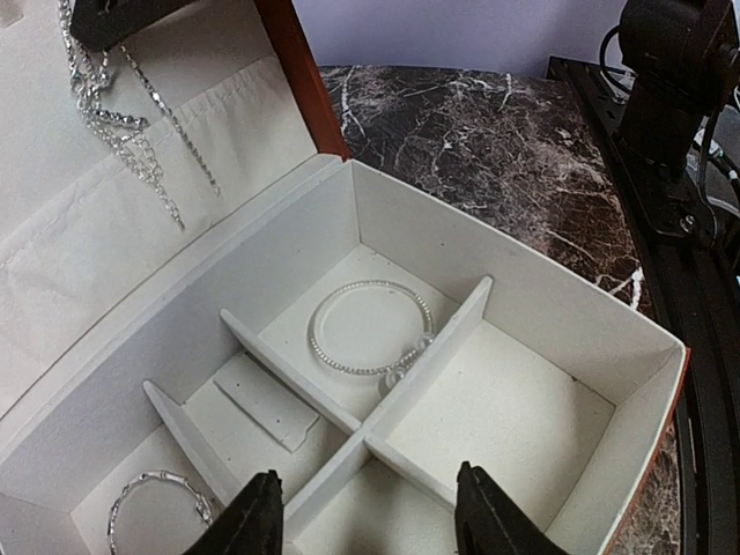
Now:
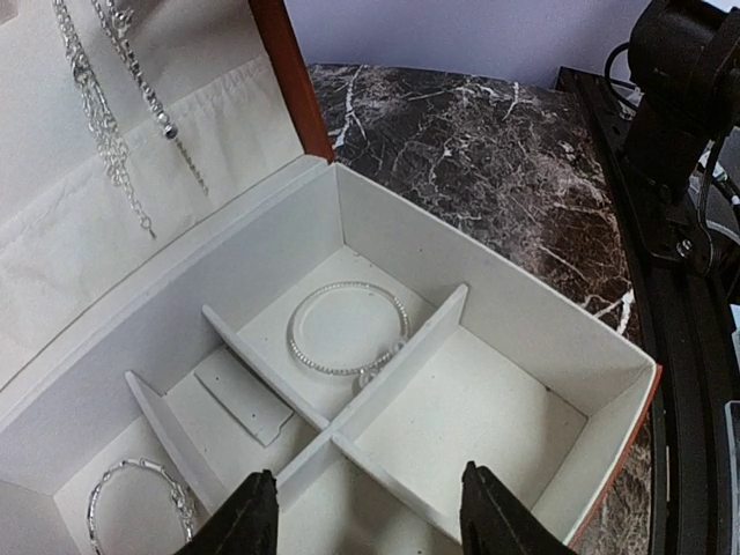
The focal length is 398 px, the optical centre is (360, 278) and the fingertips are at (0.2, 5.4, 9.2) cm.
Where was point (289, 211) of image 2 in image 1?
[305, 208]
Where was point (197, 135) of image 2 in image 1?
[208, 136]
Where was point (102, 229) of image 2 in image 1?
[114, 234]
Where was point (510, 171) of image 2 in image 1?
[511, 160]
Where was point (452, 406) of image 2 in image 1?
[481, 401]
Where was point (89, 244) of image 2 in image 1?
[101, 250]
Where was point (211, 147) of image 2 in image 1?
[222, 147]
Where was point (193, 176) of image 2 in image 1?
[205, 177]
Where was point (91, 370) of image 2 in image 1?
[108, 381]
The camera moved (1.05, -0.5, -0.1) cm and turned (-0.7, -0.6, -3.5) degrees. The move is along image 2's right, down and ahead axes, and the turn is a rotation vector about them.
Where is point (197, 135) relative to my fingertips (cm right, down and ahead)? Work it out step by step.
Match in image 1: (208, 136)
Lens distortion: too large to triangulate
Depth ≈ 15.3 cm
Right of the camera ≈ -7.0 cm
Down from the camera ≈ -6.1 cm
From the fingertips = (right, down, depth) - fingertips = (-7.0, -6.1, 15.3) - (0.2, 5.4, 9.2) = (-7.2, -11.5, 6.1) cm
Between the fingers? no
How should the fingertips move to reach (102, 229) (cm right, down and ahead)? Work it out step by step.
Match in image 1: (114, 234)
Lens distortion: too large to triangulate
Depth ≈ 13.6 cm
Right of the camera ≈ -10.4 cm
Down from the camera ≈ -2.0 cm
From the fingertips = (right, down, depth) - fingertips = (-10.4, -2.0, 13.6) - (0.2, 5.4, 9.2) = (-10.6, -7.4, 4.4) cm
Between the fingers? no
